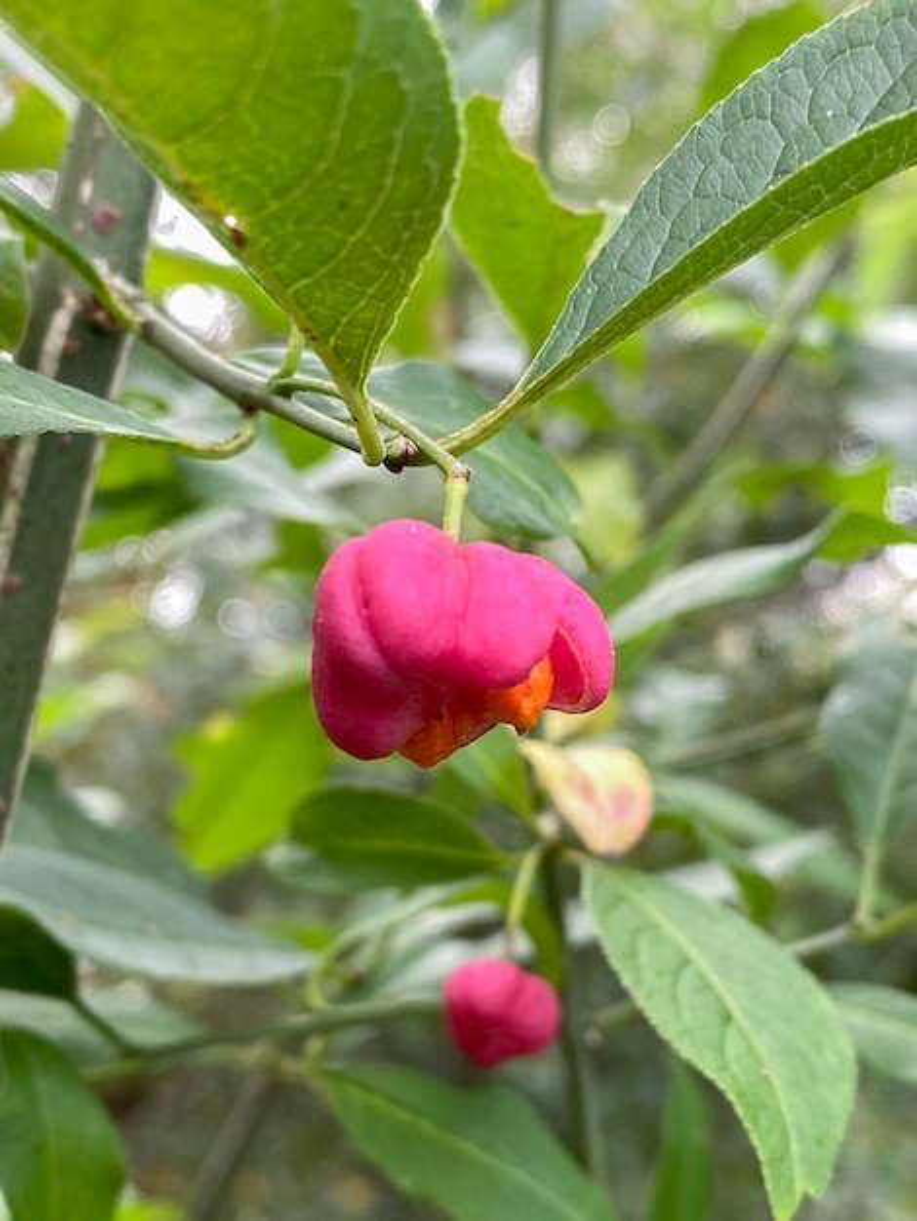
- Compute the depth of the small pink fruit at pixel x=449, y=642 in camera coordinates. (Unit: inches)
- 4.0 in
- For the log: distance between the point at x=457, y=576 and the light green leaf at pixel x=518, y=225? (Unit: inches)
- 1.7 in
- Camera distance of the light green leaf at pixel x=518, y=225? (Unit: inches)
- 5.4 in
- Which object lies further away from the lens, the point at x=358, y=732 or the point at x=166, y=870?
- the point at x=166, y=870
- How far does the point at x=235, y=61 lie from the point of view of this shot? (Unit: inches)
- 3.6 in
